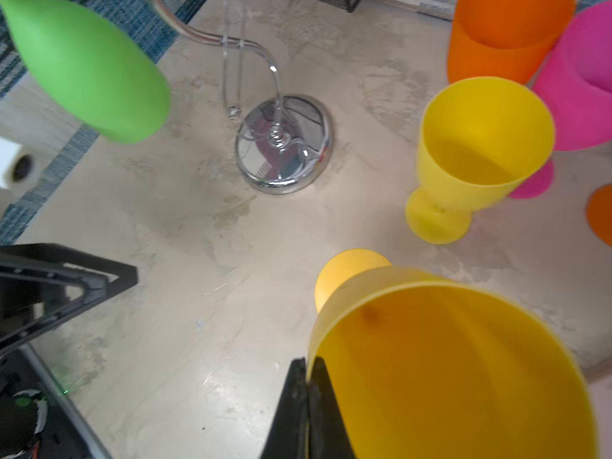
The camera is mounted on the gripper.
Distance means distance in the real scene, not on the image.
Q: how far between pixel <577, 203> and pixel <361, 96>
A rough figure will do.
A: Roughly 0.30 meters
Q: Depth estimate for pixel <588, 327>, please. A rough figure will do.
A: Roughly 0.30 meters
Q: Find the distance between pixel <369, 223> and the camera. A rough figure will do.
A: Roughly 0.37 meters
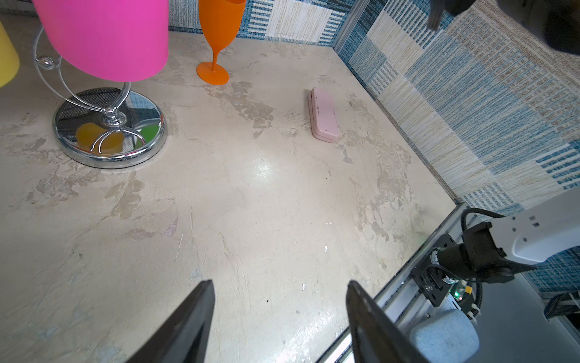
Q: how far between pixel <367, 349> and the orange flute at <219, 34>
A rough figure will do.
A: Roughly 0.46 meters
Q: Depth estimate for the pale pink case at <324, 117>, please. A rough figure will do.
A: Roughly 0.53 meters
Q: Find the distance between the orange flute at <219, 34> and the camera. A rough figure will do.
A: Roughly 0.38 meters
